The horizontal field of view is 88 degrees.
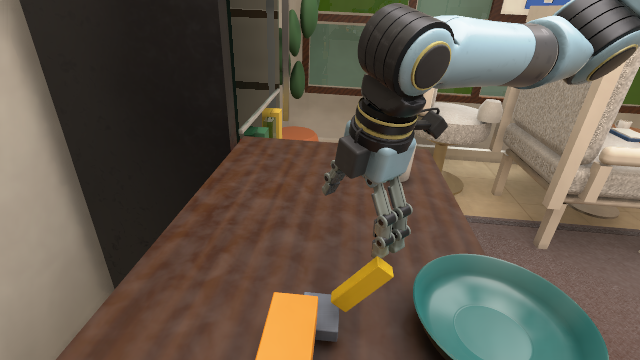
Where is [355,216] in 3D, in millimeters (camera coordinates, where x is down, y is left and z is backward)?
(76, -74, -689)

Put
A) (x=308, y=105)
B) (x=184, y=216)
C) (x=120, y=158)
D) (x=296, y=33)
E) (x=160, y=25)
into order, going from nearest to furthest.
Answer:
(x=184, y=216), (x=160, y=25), (x=120, y=158), (x=296, y=33), (x=308, y=105)

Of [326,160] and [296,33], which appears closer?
[326,160]

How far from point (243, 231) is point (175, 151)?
0.576 metres

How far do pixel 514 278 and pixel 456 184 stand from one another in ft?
8.250

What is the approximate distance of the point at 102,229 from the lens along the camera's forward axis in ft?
4.082

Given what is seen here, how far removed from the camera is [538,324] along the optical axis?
1.479 feet

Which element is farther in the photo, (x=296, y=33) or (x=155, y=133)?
(x=296, y=33)

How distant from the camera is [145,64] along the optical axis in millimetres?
948

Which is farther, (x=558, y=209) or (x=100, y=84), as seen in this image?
(x=558, y=209)

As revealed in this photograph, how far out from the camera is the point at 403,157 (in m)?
0.354

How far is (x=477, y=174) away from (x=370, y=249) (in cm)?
288.8

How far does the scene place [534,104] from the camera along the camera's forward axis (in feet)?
7.249

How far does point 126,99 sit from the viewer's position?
3.283 ft

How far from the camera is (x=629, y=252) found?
2.130 metres

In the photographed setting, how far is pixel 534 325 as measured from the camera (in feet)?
1.479

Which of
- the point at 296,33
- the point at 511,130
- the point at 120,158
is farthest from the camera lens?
the point at 511,130

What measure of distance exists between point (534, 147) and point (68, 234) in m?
2.562

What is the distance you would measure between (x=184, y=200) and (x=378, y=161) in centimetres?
97.3

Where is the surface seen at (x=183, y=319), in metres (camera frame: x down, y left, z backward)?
(0.189, 0.184, -0.449)

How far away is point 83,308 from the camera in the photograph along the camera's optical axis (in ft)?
4.429

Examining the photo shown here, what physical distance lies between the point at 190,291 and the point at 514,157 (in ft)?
8.576

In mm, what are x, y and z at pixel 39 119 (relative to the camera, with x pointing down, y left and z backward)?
(-198, 919, -1089)
